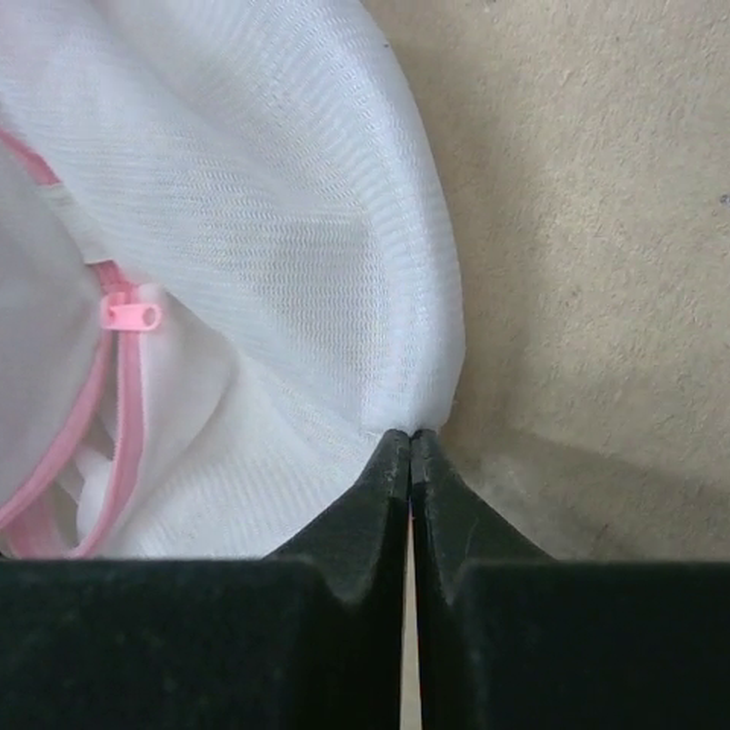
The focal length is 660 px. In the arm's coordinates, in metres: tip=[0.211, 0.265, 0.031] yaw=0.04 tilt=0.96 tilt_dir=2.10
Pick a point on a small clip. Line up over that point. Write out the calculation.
Small clip: pixel (128, 315)
Going straight down, the gripper lands at: (460, 429)
Gap right in the picture ≈ -0.087 m
Gap up in the picture ≈ 0.029 m
Picture right, in the arm's axes = (cos(yaw), sin(yaw)) = (cos(0.04), sin(0.04)) = (0.999, 0.040)
Picture up, in the arm's axes = (-sin(yaw), cos(yaw)) = (-0.040, 0.999)
Move = gap right · picture right + gap up · picture up = -0.087 · (0.999, 0.040) + 0.029 · (-0.040, 0.999) = (-0.088, 0.025) m
New position = tip + move = (0.211, 0.265) + (-0.088, 0.025) = (0.123, 0.290) m
Length of the move = √((-0.088)² + 0.025²) = 0.091 m
Already lined up (within 0.02 m)? 0.091 ≥ 0.02, so no
